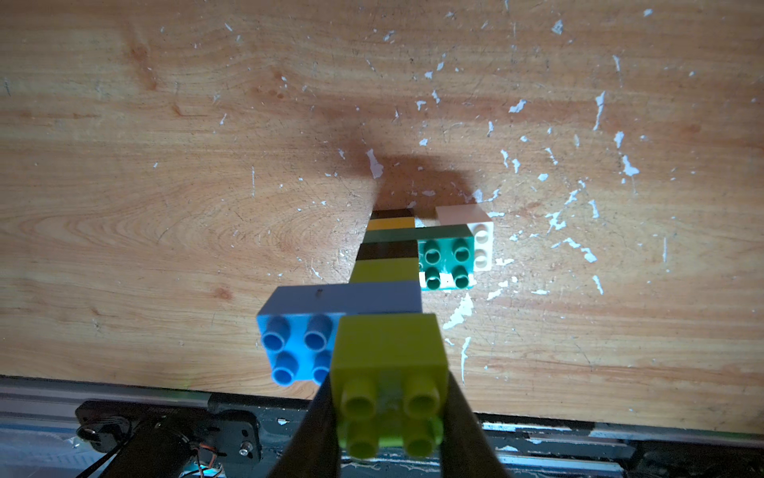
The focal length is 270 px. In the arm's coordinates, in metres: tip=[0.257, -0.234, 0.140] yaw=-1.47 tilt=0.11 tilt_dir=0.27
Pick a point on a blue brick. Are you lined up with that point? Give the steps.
Blue brick: at (298, 317)
Where the gripper would land: (389, 240)
Gap right in the picture ≈ -0.030 m
Gap up in the picture ≈ 0.025 m (measured parallel to the ground, though from here the point appears below the landing spot)
Picture right, in the arm's axes = (cos(yaw), sin(yaw)) = (cos(-1.47), sin(-1.47)) = (0.101, -0.995)
Picture up, in the arm's axes = (-sin(yaw), cos(yaw)) = (0.995, 0.101)
Move = gap right × picture right + gap up × picture up = -0.030 × (0.101, -0.995) + 0.025 × (0.995, 0.101) = (0.022, 0.032) m
Goal = tip + move = (0.257, -0.234) + (0.022, 0.032) = (0.279, -0.202) m
Distance to move = √(0.022² + 0.032²) = 0.039 m
Lined up (within 0.02 m)? 0.039 ≥ 0.02, so no
